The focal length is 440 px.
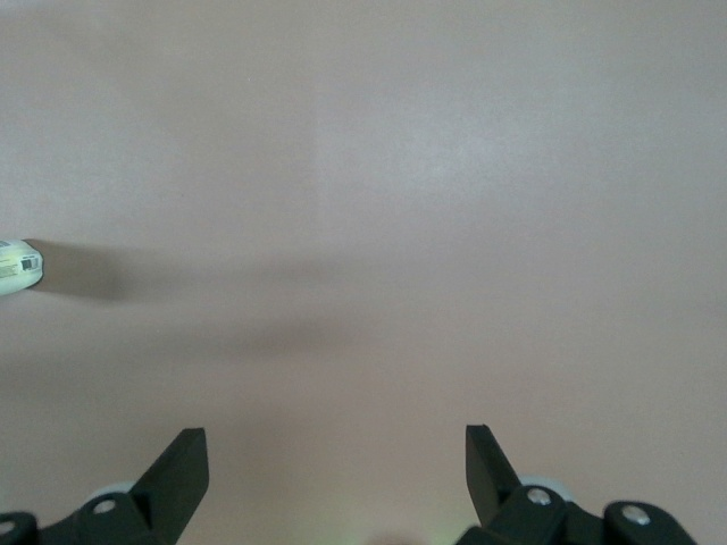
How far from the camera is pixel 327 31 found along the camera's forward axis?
0.57 meters

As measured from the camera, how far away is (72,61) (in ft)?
1.91

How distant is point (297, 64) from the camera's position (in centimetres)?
57.9

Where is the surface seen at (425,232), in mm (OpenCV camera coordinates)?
(82, -59, 613)

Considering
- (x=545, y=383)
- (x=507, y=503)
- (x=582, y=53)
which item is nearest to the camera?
(x=507, y=503)

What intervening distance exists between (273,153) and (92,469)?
56.3cm

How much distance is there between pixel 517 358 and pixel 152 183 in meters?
0.58

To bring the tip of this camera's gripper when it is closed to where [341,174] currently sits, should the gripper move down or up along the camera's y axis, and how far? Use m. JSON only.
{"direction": "up", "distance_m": 0.197}

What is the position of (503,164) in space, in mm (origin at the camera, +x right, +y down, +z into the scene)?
(187, -150, 597)

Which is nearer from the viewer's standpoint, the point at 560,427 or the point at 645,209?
the point at 645,209

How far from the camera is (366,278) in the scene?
62.5 cm

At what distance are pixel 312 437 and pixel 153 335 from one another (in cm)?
28.1

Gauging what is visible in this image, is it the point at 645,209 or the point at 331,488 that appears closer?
the point at 645,209

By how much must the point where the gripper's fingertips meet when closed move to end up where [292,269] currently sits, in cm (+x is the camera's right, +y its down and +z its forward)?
(-9.4, -6.6, 46.1)

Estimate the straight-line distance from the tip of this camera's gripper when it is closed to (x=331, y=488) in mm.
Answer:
588

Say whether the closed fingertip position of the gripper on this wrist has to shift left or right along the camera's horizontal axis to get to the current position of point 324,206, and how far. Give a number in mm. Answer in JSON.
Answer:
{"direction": "left", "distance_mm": 47}

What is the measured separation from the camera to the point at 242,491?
2.243ft

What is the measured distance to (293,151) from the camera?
1.961ft

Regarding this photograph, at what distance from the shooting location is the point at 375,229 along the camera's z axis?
2.013 ft

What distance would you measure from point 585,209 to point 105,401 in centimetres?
75.6

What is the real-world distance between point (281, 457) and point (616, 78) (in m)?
0.72

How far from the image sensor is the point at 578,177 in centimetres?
59.9

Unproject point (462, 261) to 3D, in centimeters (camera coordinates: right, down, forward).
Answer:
(13.6, -1.8, 62.0)

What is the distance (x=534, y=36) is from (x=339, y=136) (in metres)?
0.29

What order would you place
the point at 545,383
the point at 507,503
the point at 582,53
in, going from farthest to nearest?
the point at 545,383
the point at 582,53
the point at 507,503

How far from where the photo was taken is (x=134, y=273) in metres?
0.63

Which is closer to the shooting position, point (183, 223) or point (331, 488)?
point (183, 223)
